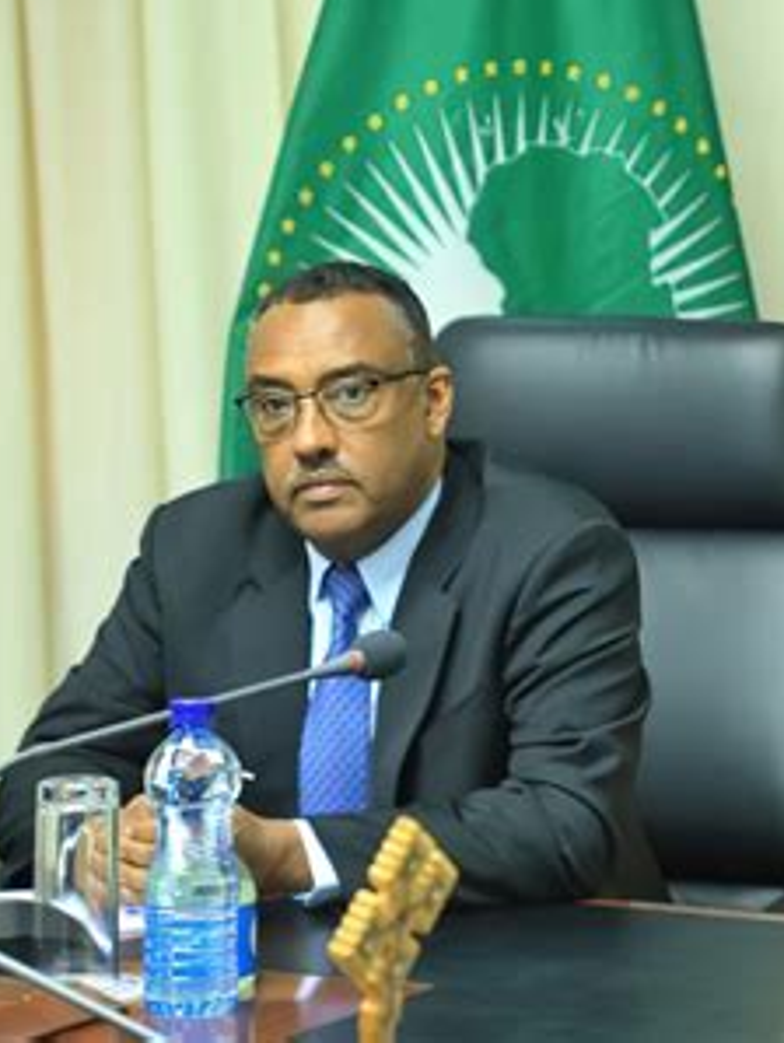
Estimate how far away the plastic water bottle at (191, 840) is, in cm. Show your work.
Edges: (193, 699), (191, 1022)
Physical span ≈ 28.1 cm
Span in the image = sqrt((193 - 191)^2 + (1022 - 699)^2) = 323 px
Focal length ≈ 2270 px
Depth = focal length * physical span / span in the image = 2270 * 28.1 / 323 = 197.5 cm
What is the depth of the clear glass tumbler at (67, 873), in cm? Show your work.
Edges: (75, 774), (75, 973)
Physical span ≈ 18.6 cm
Span in the image = 973 - 774 = 199 px
Depth = focal length * physical span / span in the image = 2270 * 18.6 / 199 = 212.2 cm
